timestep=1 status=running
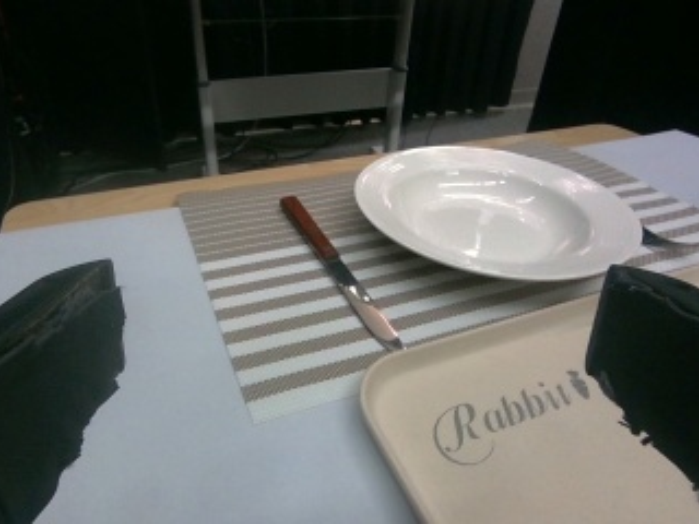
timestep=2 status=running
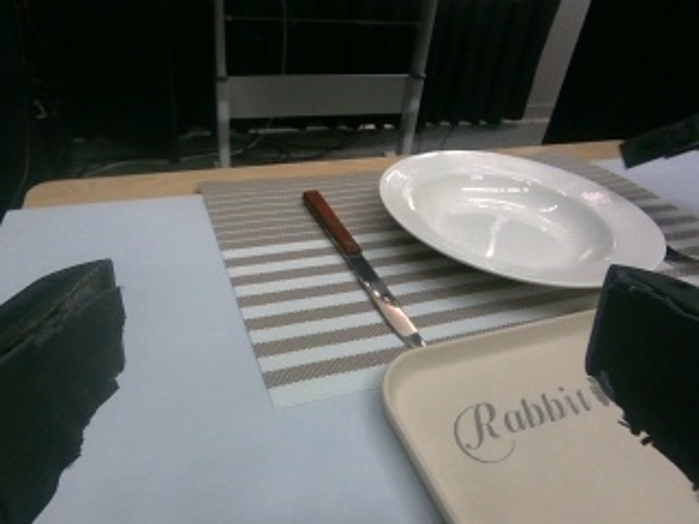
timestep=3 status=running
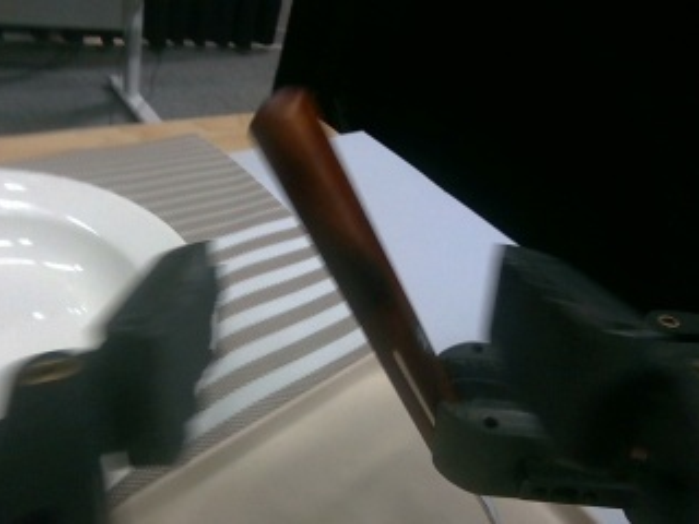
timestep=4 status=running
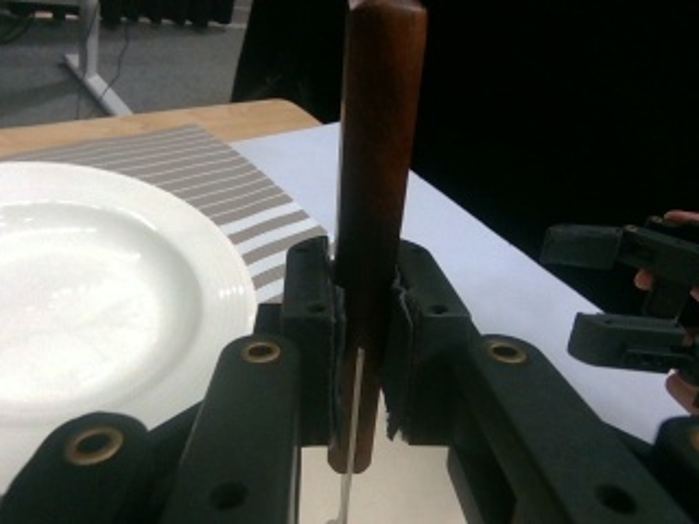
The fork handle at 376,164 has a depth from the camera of 0.3 feet.
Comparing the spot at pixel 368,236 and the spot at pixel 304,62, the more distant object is the spot at pixel 304,62.
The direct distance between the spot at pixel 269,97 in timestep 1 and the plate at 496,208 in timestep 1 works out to 4.9 feet.
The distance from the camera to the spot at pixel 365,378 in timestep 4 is 0.3 feet.
